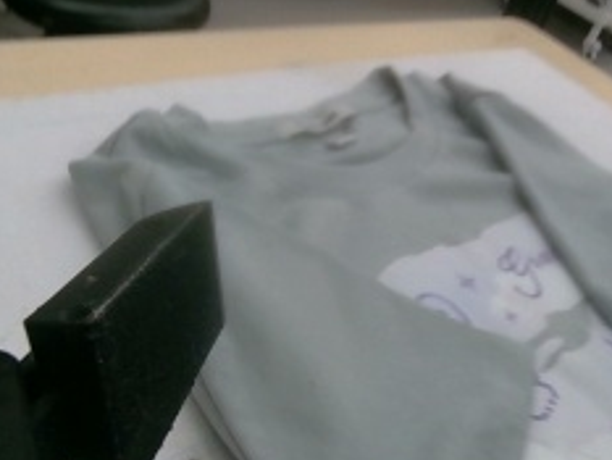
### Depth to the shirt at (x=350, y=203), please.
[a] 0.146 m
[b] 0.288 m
b

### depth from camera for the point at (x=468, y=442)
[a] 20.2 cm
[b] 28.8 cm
a

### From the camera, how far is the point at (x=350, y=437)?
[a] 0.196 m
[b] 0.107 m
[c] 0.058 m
a

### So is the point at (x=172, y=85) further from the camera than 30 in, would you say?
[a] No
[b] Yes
a

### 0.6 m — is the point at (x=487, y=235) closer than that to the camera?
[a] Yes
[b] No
a

